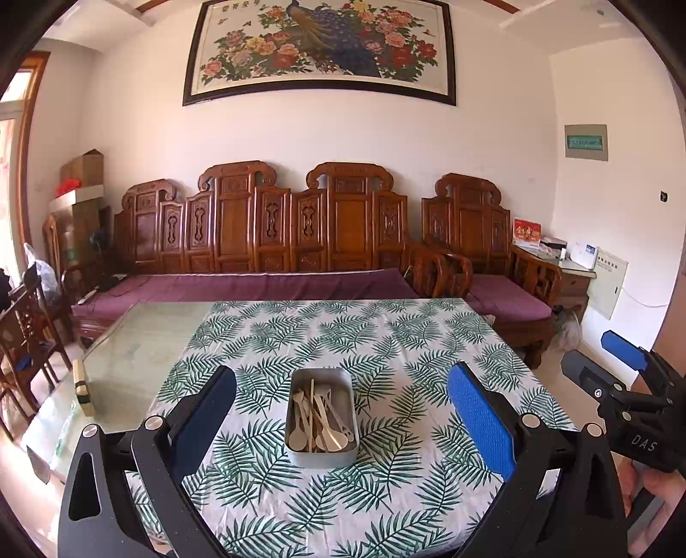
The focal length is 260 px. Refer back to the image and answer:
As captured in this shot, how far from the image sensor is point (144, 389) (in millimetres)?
478

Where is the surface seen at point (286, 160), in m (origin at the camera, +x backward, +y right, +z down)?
(-1.441, -0.345, -0.803)

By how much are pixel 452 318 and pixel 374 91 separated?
1.410 metres

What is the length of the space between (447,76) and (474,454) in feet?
6.526

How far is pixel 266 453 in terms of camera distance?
1.291 ft

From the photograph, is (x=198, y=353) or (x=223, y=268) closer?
(x=198, y=353)

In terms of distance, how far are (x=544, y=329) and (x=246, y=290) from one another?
5.357 feet

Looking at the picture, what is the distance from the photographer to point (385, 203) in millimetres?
1517

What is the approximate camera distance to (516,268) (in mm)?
1520

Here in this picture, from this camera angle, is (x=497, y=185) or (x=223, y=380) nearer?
(x=223, y=380)

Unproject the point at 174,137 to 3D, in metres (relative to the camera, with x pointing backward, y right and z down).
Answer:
(-1.281, -1.132, -1.044)

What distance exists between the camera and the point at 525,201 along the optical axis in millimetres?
1581

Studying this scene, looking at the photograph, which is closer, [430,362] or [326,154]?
[430,362]

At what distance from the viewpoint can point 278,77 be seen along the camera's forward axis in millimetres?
1198

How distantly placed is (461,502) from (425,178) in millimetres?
1666

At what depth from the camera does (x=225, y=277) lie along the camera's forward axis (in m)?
1.422

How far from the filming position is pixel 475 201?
5.054ft

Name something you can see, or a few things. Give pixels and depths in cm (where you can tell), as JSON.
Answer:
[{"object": "small block", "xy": [81, 386]}, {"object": "grey metal tray", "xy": [296, 455], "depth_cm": 35.3}, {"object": "palm-leaf tablecloth", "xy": [386, 343], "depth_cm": 72.6}, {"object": "glass-topped table", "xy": [142, 343]}]
